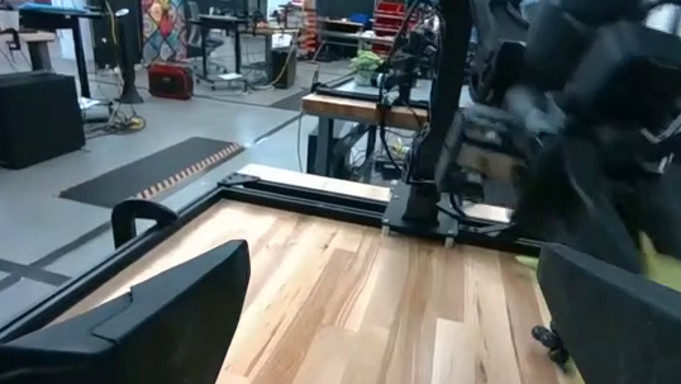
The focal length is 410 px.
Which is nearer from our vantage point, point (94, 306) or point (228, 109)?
point (94, 306)

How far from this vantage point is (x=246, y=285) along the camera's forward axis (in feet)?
0.35

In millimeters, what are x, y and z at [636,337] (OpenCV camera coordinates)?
(54, 27, 71)

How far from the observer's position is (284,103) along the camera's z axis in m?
5.23

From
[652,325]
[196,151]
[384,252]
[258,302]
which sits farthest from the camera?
[196,151]

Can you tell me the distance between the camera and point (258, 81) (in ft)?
18.83

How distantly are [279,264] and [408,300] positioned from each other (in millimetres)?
191

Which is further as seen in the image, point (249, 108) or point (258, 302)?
point (249, 108)

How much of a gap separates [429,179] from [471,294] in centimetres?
19.5

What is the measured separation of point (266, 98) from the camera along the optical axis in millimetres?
5349

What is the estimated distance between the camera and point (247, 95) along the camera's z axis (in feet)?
17.70

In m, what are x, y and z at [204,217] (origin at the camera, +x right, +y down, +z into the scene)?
(-0.228, 0.042, 0.705)

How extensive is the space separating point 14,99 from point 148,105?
6.476 feet

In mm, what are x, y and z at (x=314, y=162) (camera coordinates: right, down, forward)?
(-126, -146, 2062)

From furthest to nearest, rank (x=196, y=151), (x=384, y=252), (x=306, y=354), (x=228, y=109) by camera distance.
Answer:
(x=228, y=109)
(x=196, y=151)
(x=384, y=252)
(x=306, y=354)

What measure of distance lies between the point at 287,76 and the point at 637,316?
19.121 feet

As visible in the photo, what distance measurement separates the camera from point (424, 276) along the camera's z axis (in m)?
0.59

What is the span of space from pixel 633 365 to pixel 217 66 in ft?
20.39

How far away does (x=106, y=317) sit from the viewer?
6.7 cm

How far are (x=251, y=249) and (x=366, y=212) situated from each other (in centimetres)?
21.4

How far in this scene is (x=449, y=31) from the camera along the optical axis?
51.7cm

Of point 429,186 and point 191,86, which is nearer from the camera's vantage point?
point 429,186

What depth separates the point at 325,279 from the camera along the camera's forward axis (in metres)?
0.57
